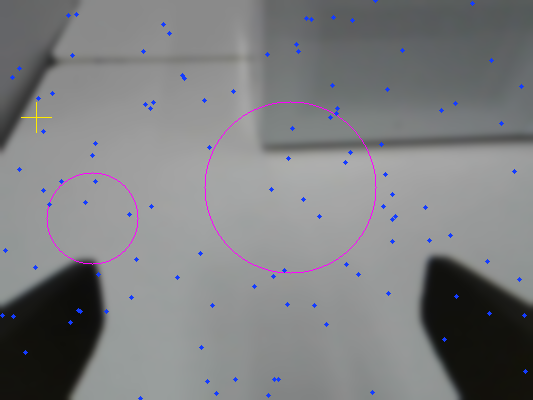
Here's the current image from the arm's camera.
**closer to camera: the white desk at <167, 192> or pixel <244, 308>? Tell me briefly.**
I'd say pixel <244, 308>.

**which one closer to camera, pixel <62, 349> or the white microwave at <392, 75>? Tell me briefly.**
pixel <62, 349>

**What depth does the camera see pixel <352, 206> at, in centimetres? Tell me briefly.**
Close to 45.1 cm.

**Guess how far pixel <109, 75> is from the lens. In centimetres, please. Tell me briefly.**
Approximately 65.1 cm.

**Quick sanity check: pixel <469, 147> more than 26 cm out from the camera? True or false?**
True

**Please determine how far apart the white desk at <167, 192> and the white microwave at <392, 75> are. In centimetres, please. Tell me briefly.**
Roughly 28.2 cm.

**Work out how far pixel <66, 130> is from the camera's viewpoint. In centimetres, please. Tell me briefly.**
Estimated at 56.0 cm.

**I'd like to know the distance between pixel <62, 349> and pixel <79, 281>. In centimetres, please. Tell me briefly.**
I get 1.6 cm.

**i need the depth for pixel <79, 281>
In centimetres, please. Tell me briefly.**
I'd estimate 10.6 cm.

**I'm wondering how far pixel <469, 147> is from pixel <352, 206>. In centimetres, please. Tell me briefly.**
The distance is about 17.9 cm.

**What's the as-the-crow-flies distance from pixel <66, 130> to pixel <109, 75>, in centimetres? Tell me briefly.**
About 13.6 cm.

